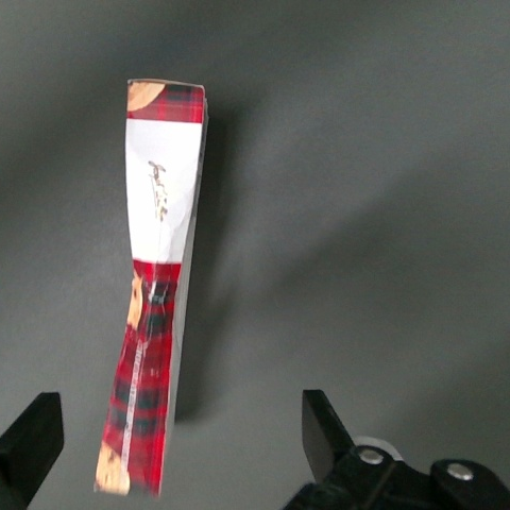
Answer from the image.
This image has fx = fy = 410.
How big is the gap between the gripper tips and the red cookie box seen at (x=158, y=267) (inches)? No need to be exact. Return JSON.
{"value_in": 3}
